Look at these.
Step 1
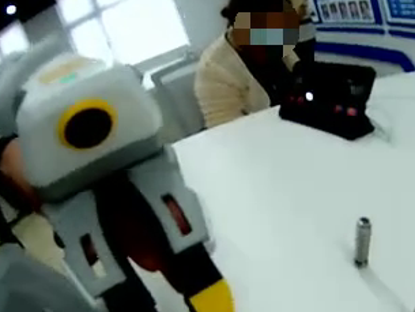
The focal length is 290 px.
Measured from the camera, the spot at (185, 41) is 415 cm away.
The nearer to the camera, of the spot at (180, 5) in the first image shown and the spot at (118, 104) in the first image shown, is the spot at (118, 104) in the first image shown.
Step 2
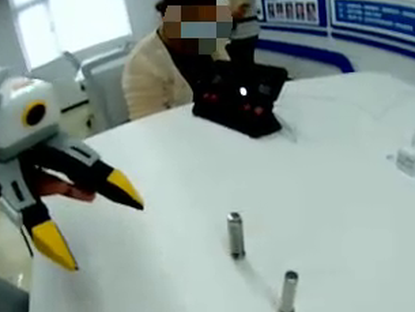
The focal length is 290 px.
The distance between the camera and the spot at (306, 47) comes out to 288 cm.
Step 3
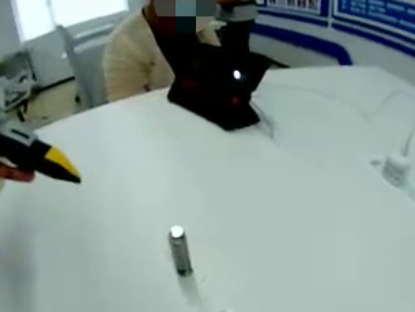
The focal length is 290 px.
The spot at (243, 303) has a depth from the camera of 23 cm.
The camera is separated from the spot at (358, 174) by 37 cm.
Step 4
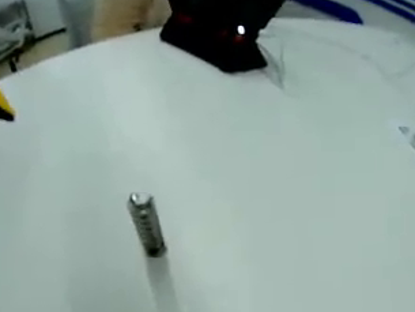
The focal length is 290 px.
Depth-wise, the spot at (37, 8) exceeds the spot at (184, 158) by 295 cm.
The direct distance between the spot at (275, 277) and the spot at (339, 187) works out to 11 cm.
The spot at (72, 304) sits 16 cm from the camera.
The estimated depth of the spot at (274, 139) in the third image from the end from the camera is 52 cm.
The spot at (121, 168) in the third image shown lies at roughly 42 cm from the camera.
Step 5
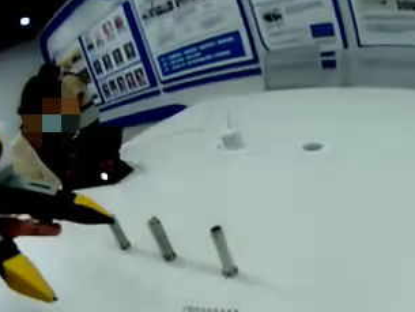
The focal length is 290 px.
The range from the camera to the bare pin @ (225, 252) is 26 cm.
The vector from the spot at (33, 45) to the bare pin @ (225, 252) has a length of 509 cm.
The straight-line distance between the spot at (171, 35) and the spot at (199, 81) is 54 cm.
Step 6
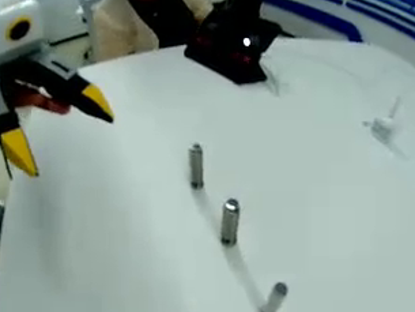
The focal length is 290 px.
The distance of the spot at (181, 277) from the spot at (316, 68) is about 59 cm.
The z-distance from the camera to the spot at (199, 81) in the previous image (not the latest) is 272 cm.
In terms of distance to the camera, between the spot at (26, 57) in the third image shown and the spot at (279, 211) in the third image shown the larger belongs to the spot at (26, 57) in the third image shown.
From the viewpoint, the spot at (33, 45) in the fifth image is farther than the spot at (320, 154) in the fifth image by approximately 345 cm.
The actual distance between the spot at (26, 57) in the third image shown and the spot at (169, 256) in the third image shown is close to 440 cm.
